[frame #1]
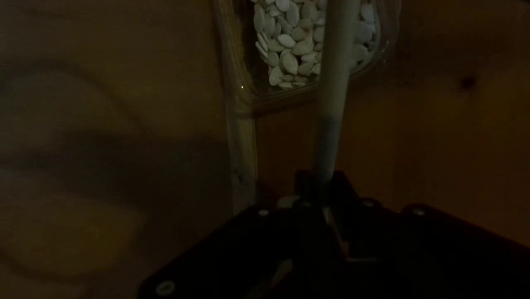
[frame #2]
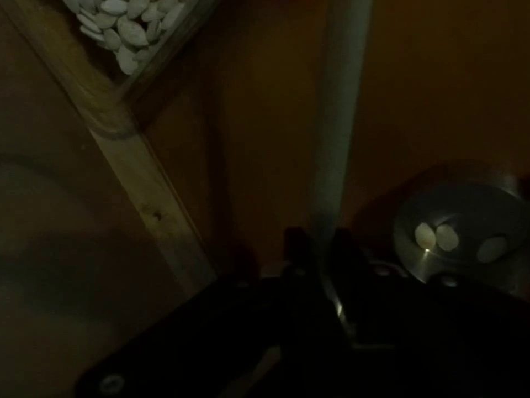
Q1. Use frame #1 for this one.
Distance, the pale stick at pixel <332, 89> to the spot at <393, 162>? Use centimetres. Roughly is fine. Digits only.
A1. 17

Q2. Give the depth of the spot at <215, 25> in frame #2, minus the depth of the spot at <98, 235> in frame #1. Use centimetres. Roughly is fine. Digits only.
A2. 5

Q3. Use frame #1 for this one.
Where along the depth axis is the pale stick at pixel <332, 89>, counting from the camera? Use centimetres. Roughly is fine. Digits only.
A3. 13

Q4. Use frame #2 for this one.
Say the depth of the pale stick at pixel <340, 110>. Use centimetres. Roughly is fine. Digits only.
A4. 13

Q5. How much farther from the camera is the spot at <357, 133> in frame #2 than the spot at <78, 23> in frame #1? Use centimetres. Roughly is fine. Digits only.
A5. 6

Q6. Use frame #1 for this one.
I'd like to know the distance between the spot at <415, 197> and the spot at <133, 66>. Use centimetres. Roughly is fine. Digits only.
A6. 25

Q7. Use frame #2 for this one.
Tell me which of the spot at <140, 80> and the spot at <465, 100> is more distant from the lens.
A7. spot at <140, 80>

